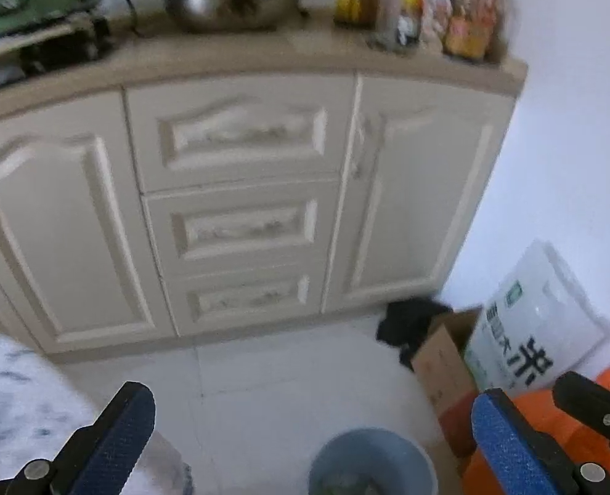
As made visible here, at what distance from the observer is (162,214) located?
29.68 inches

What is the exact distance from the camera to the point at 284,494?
30.26 inches

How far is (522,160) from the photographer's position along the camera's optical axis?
78.4cm

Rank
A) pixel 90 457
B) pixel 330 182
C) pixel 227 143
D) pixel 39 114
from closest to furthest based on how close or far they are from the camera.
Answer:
pixel 90 457 < pixel 39 114 < pixel 227 143 < pixel 330 182

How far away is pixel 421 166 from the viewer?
87.0 centimetres

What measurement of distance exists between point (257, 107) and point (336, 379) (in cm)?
71.8

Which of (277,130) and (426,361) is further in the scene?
(426,361)

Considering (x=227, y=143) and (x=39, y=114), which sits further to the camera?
(x=227, y=143)

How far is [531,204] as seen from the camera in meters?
0.778

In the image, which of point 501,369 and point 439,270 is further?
point 439,270

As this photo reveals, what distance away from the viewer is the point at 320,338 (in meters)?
1.115

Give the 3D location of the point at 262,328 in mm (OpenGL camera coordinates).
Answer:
(-122, -233, -1121)

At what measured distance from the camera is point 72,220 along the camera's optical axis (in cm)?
68.7

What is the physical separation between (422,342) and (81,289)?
35.47 inches

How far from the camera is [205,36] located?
700 mm

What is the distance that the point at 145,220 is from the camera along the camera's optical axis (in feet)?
2.454

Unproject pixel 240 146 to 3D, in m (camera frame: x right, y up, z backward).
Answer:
(-0.119, 0.189, -0.712)

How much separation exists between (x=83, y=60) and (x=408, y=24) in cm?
68.1

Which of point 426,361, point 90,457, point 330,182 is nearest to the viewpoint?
point 90,457

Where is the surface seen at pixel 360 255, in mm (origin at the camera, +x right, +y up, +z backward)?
(141, -21, -1012)

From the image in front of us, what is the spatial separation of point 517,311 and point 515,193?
0.281 m

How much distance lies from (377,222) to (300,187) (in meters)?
0.233

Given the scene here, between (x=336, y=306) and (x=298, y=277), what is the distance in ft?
0.615
